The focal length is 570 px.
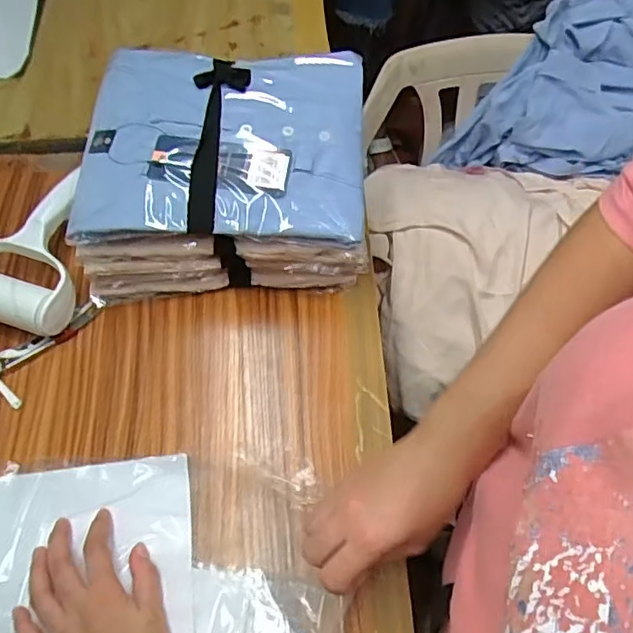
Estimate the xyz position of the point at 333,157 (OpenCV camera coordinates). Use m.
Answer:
(0.014, -0.139, 0.503)

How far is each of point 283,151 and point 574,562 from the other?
39.5 cm

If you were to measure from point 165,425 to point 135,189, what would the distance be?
205mm

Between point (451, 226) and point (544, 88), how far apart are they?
32.2cm

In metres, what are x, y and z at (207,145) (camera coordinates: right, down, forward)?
(-0.096, -0.151, 0.508)

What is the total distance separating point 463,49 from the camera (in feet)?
2.871

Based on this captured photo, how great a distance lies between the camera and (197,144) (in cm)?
50.6

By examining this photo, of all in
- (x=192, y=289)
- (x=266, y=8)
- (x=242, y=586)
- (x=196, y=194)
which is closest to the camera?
(x=242, y=586)

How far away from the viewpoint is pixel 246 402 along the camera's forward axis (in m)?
0.512

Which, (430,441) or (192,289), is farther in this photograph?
(192,289)

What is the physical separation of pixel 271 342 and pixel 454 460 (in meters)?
0.226

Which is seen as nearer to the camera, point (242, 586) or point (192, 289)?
point (242, 586)

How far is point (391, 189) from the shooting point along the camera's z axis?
33.21 inches

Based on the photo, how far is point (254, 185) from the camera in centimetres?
48.8

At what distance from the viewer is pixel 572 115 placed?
35.53 inches

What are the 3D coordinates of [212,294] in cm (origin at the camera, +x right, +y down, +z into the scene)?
(-10.1, -2.1, 56.2)

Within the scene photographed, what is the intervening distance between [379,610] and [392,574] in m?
0.027

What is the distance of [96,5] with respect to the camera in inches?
29.90

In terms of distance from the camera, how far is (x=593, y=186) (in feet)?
2.931

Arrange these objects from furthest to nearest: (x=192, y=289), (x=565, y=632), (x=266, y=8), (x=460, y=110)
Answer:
1. (x=460, y=110)
2. (x=266, y=8)
3. (x=192, y=289)
4. (x=565, y=632)

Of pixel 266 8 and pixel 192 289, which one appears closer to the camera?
pixel 192 289

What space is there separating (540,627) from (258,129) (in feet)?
1.417

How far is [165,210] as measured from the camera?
1.559ft
